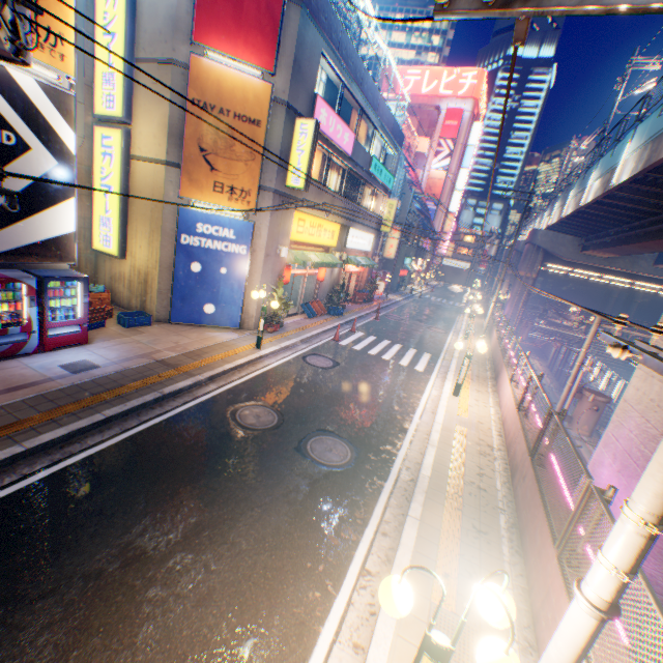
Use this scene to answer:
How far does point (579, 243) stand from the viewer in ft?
99.7

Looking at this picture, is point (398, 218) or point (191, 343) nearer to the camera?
point (191, 343)

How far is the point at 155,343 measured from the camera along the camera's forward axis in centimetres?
1100

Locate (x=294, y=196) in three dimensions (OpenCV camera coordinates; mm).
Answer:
(-1583, -5821, 14273)

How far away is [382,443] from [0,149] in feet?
37.0

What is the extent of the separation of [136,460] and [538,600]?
22.7 feet

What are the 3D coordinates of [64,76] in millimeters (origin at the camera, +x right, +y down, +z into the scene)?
(-6658, -6373, 8273)

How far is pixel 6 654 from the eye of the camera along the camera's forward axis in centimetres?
342

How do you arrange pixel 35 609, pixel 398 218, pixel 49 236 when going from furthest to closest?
1. pixel 398 218
2. pixel 49 236
3. pixel 35 609

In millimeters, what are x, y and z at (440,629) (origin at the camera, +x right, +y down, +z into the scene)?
(1426, 3885, 4324)

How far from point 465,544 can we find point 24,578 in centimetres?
635

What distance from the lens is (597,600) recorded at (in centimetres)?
241

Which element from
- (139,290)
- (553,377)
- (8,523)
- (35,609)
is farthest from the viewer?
(553,377)

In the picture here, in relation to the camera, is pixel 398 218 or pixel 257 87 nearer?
pixel 257 87

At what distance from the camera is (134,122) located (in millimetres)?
11633

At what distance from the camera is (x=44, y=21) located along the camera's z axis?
7.52m

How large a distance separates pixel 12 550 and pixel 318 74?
17507 millimetres

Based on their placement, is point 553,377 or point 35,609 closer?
point 35,609

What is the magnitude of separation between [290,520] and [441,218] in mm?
58122

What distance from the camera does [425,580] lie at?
4.93 metres

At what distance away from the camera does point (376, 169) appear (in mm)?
21859

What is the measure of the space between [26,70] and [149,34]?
491 cm

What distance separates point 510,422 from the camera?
375 inches
